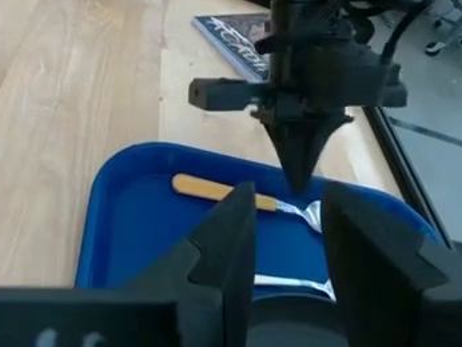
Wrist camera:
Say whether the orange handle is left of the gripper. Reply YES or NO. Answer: YES.
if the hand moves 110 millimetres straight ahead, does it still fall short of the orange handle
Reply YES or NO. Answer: YES.
